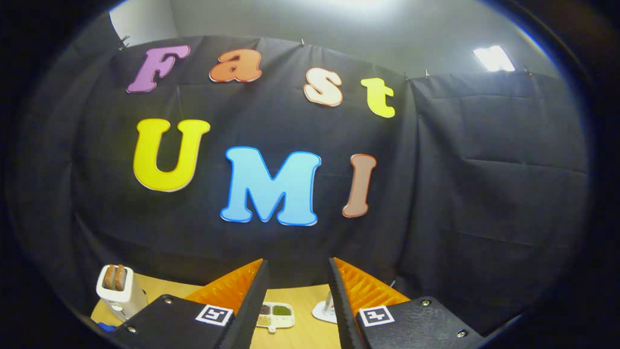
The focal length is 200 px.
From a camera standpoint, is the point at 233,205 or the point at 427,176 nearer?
the point at 233,205

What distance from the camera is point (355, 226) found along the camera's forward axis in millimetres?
846

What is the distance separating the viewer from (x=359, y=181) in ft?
2.786

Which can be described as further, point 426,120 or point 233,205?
point 426,120

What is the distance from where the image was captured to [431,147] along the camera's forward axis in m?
0.922

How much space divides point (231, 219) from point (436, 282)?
102.8cm

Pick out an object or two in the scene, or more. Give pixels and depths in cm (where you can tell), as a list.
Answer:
- small divided dish (275, 315): 51.6 cm
- toaster (119, 288)

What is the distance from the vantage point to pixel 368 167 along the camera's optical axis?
867mm

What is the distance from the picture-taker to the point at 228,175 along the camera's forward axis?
65.1cm

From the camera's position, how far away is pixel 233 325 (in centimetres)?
5.4

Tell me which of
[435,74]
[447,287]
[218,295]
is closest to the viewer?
[218,295]

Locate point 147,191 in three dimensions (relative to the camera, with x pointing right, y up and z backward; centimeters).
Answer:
(-58.7, -6.0, -52.7)

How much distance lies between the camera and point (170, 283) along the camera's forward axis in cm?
53.7

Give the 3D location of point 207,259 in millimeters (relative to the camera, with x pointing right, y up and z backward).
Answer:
(-390, -366, -608)

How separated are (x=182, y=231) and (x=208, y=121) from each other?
47.3cm

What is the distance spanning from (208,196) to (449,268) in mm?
1133

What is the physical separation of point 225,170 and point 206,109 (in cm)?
28.1

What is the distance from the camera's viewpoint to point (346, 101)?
84.3 centimetres
